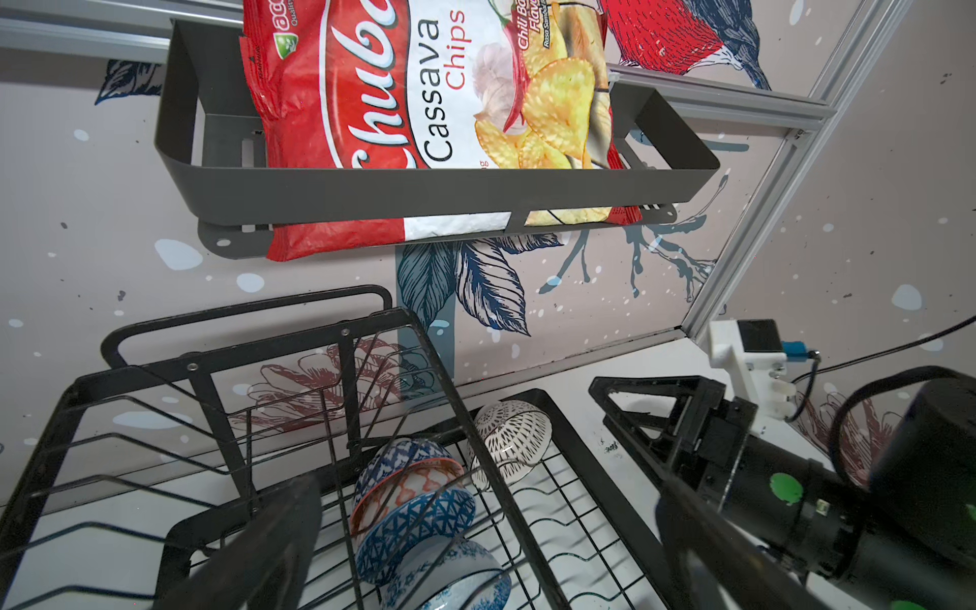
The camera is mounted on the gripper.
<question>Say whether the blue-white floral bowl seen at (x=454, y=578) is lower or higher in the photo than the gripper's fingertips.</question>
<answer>lower</answer>
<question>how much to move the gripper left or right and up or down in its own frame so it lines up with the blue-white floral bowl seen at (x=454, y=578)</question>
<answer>left: 22 millimetres, then down: 200 millimetres</answer>
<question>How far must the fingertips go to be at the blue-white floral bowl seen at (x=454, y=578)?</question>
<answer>~216 millimetres</answer>
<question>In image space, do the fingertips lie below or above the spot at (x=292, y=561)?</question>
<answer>above</answer>
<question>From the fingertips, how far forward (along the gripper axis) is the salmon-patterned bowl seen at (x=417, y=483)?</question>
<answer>~144 millimetres</answer>
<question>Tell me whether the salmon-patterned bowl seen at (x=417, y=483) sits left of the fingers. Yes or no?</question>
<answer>yes</answer>
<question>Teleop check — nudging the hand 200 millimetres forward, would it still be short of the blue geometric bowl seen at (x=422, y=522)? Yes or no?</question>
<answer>no</answer>
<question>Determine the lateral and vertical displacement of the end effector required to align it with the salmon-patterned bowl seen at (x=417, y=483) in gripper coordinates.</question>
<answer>left: 59 millimetres, then down: 189 millimetres</answer>
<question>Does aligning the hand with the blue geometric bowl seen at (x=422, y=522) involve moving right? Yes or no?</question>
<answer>no</answer>
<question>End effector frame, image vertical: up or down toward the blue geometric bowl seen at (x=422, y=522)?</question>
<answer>down</answer>
